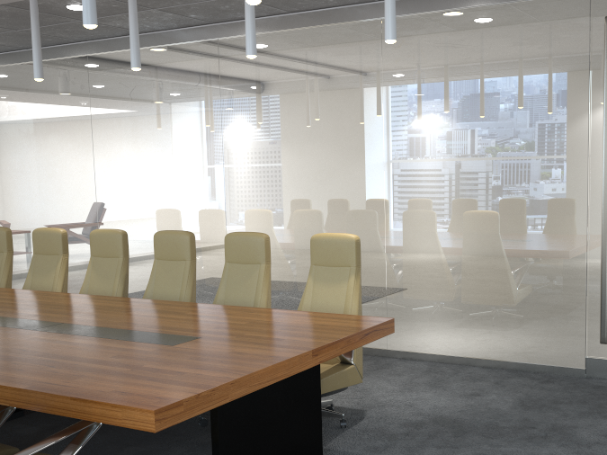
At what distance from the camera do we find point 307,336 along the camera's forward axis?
4.84 m

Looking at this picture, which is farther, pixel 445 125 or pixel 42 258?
pixel 42 258

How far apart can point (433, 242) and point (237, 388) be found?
412 centimetres

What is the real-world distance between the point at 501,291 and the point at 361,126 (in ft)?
7.08

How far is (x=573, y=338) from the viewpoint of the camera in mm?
6973

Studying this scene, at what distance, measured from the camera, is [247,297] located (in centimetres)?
659

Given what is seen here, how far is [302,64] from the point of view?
8.32 meters

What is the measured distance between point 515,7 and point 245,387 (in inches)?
184

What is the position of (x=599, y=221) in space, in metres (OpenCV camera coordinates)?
(2.59, -0.06, 6.82)

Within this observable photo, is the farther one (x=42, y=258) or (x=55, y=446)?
(x=42, y=258)

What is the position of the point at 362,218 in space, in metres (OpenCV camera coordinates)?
(0.60, -0.09, 8.06)

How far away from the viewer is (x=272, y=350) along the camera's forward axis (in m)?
4.50

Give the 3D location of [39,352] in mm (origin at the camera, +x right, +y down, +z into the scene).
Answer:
(-1518, 720, 4688)

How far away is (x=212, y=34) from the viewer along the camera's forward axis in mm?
8878

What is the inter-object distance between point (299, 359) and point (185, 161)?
17.3 feet

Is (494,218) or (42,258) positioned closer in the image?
(494,218)

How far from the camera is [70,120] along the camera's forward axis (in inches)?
402

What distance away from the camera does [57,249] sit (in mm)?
7899

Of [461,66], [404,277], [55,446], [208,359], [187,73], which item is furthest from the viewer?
[187,73]

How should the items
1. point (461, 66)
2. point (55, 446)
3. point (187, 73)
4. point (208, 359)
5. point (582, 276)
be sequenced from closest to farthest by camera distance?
point (208, 359) → point (55, 446) → point (582, 276) → point (461, 66) → point (187, 73)

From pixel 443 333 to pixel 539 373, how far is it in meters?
1.00

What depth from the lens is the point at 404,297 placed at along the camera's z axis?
25.8ft

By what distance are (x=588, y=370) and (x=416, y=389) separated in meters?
1.59
